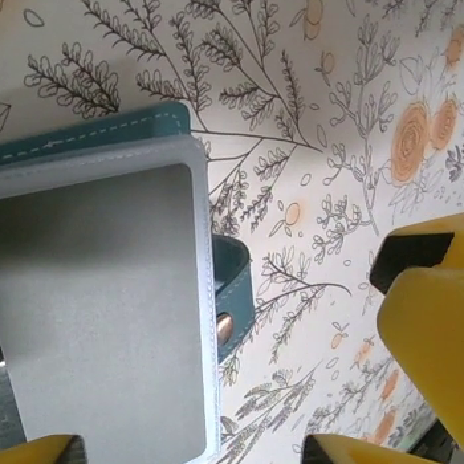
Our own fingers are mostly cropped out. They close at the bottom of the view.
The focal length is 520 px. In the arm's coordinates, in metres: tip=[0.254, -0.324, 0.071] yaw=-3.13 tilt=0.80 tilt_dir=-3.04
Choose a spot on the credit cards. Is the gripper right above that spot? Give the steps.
Credit cards: at (88, 308)
Spot straight below the gripper: (79, 379)
Gap right in the picture: about 0.004 m
Gap up in the picture: about 0.017 m
Picture right, in the arm's axes = (cos(yaw), sin(yaw)) = (cos(-3.13), sin(-3.13)) = (-1.000, -0.012)
Picture up, in the arm's axes = (-sin(yaw), cos(yaw)) = (0.012, -1.000)
Move = gap right * picture right + gap up * picture up = 0.004 * (-1.000, -0.012) + 0.017 * (0.012, -1.000) = (-0.004, -0.017) m
Goal = tip + move = (0.254, -0.324) + (-0.004, -0.017) = (0.250, -0.341) m
Length of the move = sqrt((-0.004)^2 + (-0.017)^2) = 0.017 m
Lined up (within 0.02 m)? 0.017 < 0.02, so yes
